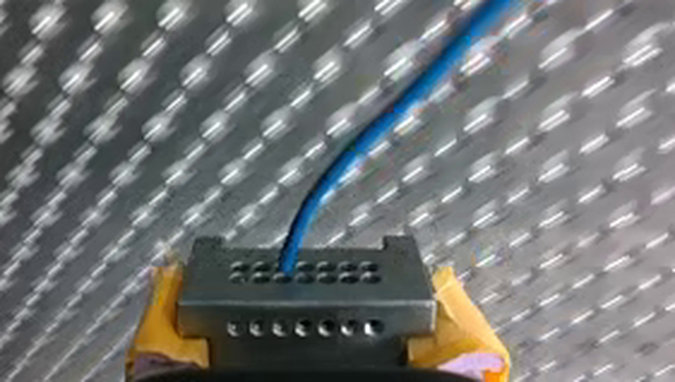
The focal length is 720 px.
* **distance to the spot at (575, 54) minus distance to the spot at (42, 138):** -4.7 centimetres
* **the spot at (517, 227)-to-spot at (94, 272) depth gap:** 4.9 centimetres
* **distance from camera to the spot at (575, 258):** 24.2 centimetres
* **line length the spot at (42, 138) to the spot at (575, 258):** 18.1 centimetres
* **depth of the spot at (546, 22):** 18.7 centimetres
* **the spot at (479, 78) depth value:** 20.0 centimetres
